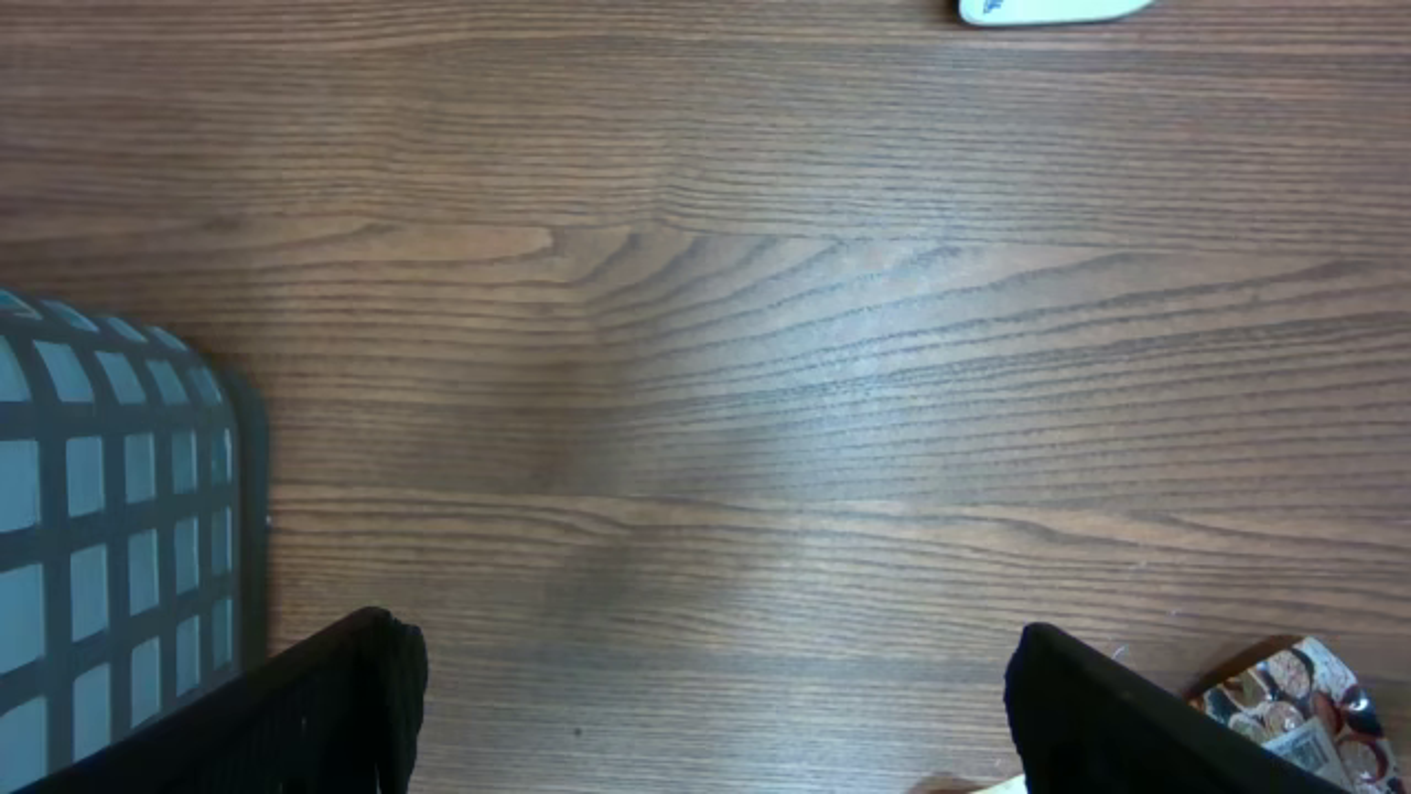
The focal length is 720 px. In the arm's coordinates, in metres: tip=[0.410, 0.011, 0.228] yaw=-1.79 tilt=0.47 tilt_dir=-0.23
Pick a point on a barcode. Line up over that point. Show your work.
Barcode: pixel (1306, 753)
Spot straight below the gripper: (703, 478)
Error right in the image ≈ 0.277 m
Error up in the image ≈ -0.123 m
Image right, in the arm's axes = (cos(yaw), sin(yaw)) = (cos(-1.79), sin(-1.79)) = (-0.217, -0.976)
Image up, in the arm's axes = (-sin(yaw), cos(yaw)) = (0.976, -0.217)
Move = error right * image right + error up * image up = 0.277 * (-0.217, -0.976) + (-0.123) * (0.976, -0.217) = (-0.180, -0.244) m
Goal = tip + move = (0.410, 0.011) + (-0.180, -0.244) = (0.230, -0.233) m
Length of the move = sqrt((-0.180)^2 + (-0.244)^2) = 0.303 m
Lined up before moving (within 0.02 m)? 0.303 >= 0.02, so no
